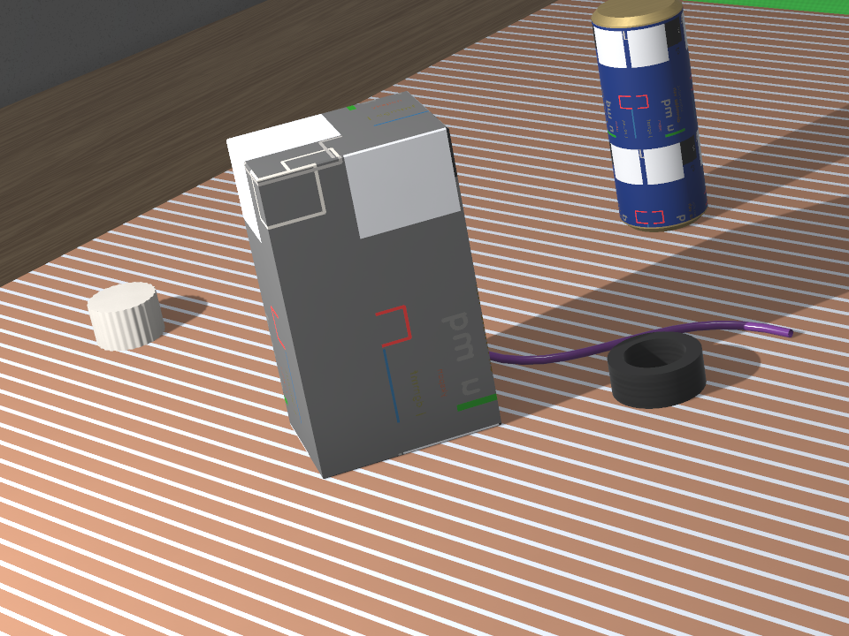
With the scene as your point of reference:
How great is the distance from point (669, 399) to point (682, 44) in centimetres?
25.5

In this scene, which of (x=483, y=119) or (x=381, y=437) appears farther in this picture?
(x=483, y=119)

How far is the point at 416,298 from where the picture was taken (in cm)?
103.6

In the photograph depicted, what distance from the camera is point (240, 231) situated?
1378 millimetres

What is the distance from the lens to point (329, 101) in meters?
4.154

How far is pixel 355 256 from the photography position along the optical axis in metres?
1.018

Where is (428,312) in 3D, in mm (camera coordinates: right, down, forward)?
(2, -3, 1040)

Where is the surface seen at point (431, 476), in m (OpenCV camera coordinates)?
(0.003, 0.078, 1.040)

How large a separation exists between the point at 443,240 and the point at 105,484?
8.72 inches

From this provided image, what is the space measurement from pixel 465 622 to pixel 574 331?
0.278m

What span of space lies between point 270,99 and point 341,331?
127.53 inches

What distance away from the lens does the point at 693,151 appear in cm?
124.6

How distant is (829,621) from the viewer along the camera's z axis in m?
0.872

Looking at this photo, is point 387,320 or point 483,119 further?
point 483,119

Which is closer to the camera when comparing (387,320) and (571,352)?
(387,320)

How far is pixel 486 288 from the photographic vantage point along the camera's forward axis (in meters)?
1.231

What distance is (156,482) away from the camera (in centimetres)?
108.4

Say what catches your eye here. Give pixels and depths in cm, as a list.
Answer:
- box [367, 281]: 102.4 cm
